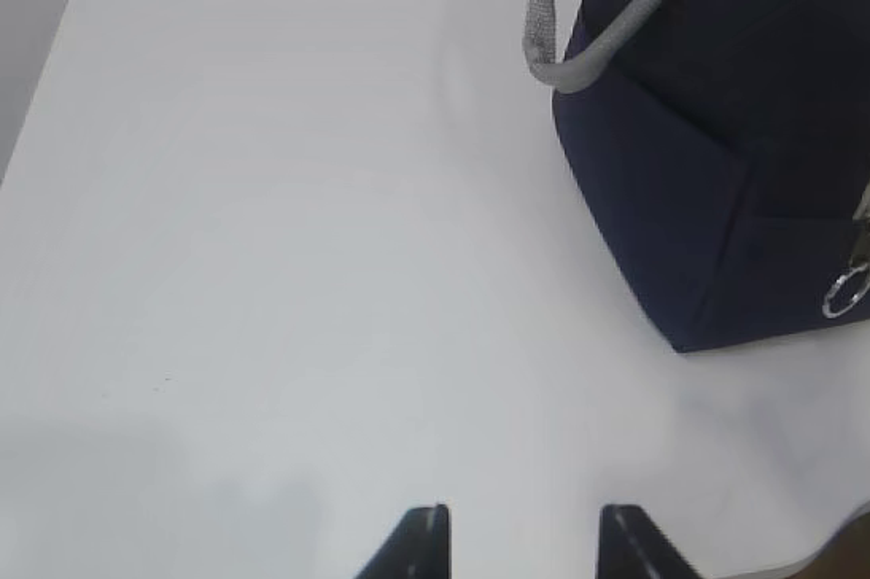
Input: how far left-right is the navy lunch bag @ <754, 143> relative to the hand
Report lengths in mm.
Output: To line the gripper up with the navy lunch bag @ <754, 143>, it needs to move 94mm to the right.
Input: How far do I need to slide sideways to line up with the grey strap @ <570, 75>? Report lengths in mm.
Output: Laterally, the grey strap @ <570, 75> lies away from the gripper tips by 24mm to the right.
Input: Need the vertical delta between the gripper's pointing axis and the grey strap @ <570, 75> in gripper coordinates. Report lengths in mm.
Output: In the tool frame, the up-or-down offset from the tool line to the grey strap @ <570, 75> is 63mm up.
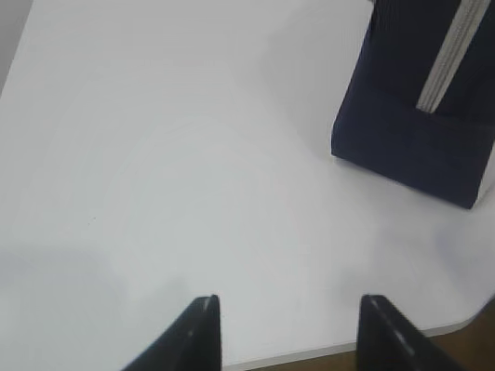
Input: how far left-right is the zipper @ <470, 14> relative to the hand
Report lengths in mm.
Output: To line the gripper up with the zipper @ <470, 14>, it needs to move 109mm to the right.
Input: Need the vertical delta between the gripper's pointing axis and the zipper @ <470, 14> in gripper coordinates. Report lengths in mm.
Output: In the tool frame, the up-or-down offset from the tool line to the zipper @ <470, 14> is 81mm up.
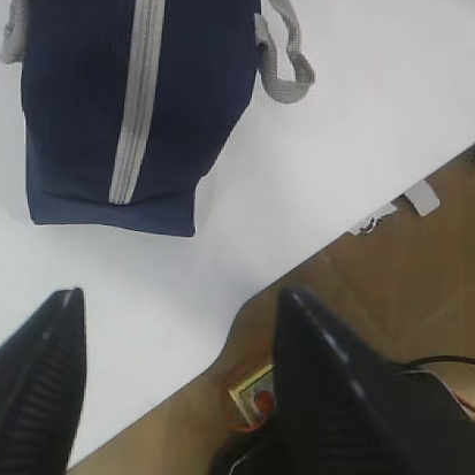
Input: how far left-right is the grey strap @ <284, 90> relative to the hand
Report lengths in mm.
Output: To line the gripper up with the grey strap @ <284, 90>, it needs to move 72mm to the right.
Input: Need the vertical delta between the gripper's pointing axis and the zipper @ <146, 31> in gripper coordinates. Report lengths in mm.
Output: In the tool frame, the up-or-down offset from the tool line to the zipper @ <146, 31> is 42mm up.
